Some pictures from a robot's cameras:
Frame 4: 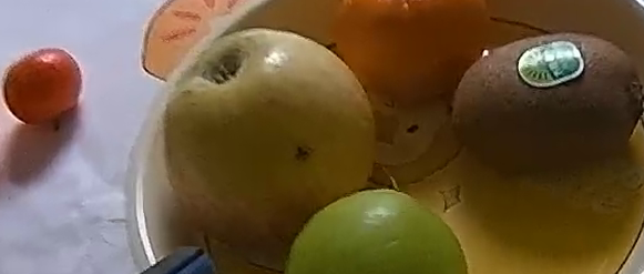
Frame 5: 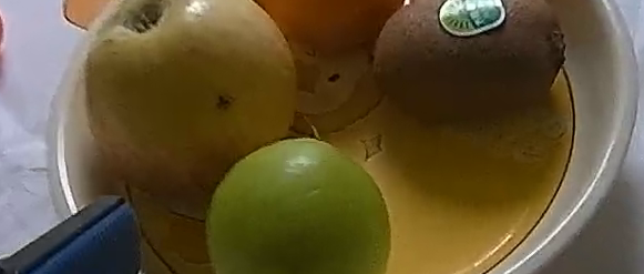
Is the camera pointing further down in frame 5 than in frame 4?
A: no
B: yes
B

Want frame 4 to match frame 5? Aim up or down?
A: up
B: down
B

